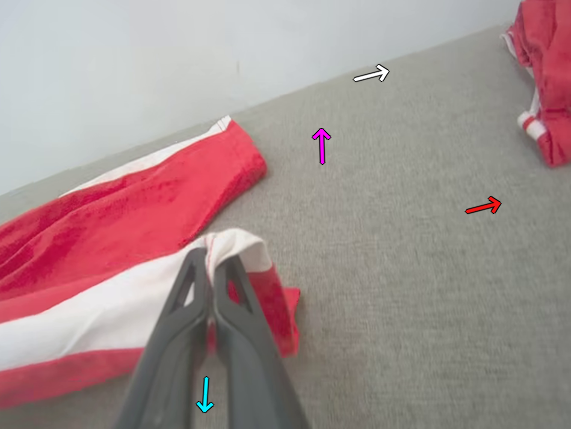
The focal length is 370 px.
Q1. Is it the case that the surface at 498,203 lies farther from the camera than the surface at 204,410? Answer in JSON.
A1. {"result": true}

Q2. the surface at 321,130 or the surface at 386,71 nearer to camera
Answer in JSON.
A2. {"result": "surface at 321,130"}

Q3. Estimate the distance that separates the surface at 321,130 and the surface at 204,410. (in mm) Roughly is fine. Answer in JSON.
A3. {"result_mm": 249}

